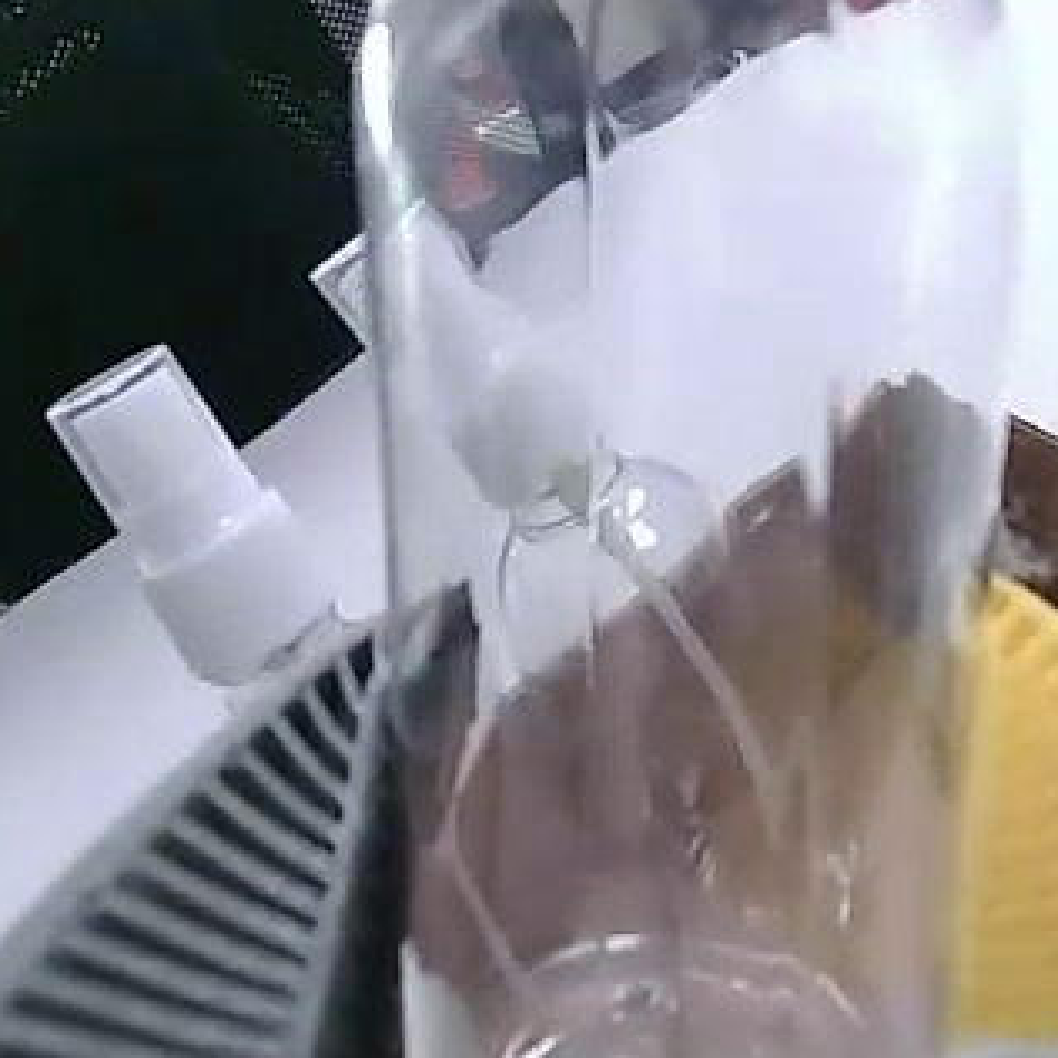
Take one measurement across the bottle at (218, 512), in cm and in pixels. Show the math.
Physical size ≈ 1.9 cm
Edges: (139, 558), (264, 486)
Size in the image = √((264 − 139)² + (558 − 486)²) = 144 px
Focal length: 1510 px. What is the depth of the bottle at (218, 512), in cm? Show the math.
Depth = focal length × physical size ÷ size in the image = 1510 × 1.9 ÷ 144 = 19.9 cm
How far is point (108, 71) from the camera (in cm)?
55.9
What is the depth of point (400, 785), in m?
0.107
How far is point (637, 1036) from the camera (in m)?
0.104
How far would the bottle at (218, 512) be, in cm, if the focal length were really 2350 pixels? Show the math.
Depth = focal length × physical size ÷ size in the image = 2350 × 1.9 ÷ 144 = 31.0 cm
